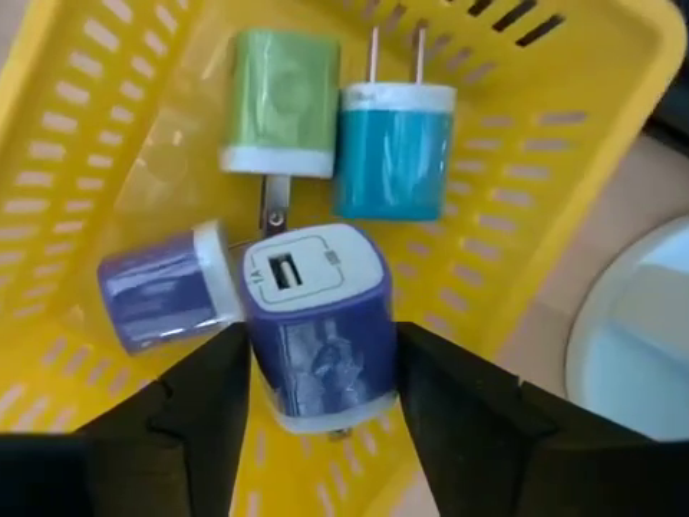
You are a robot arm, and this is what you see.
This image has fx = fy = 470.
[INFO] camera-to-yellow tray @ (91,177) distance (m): 0.13
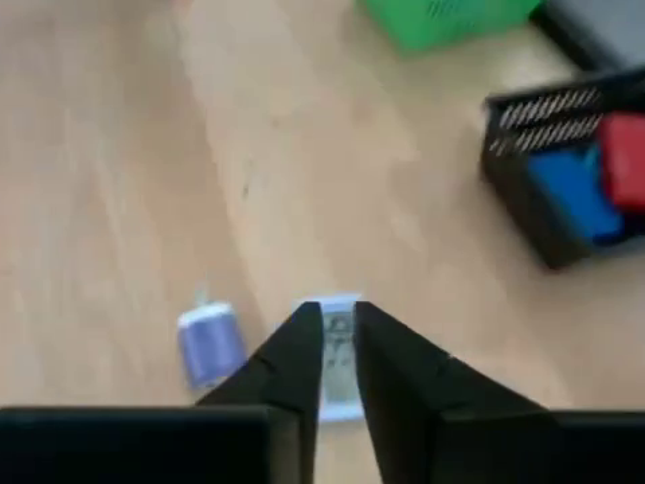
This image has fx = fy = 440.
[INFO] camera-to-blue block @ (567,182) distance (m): 0.27
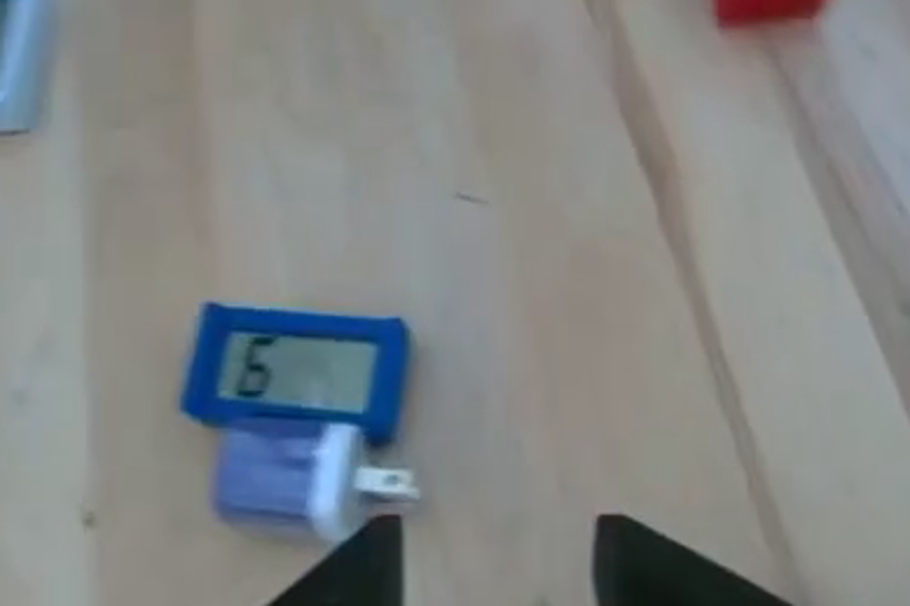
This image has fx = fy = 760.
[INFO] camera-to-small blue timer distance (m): 0.22
